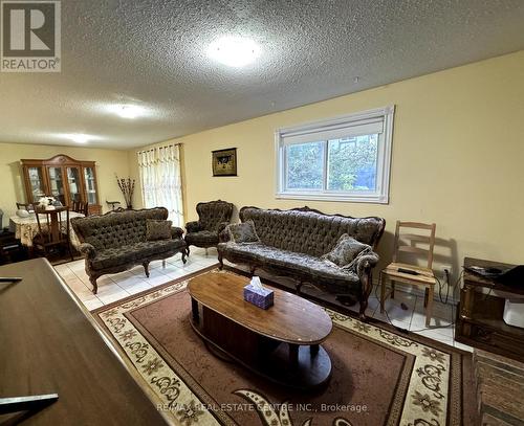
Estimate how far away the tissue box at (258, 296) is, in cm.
188.4
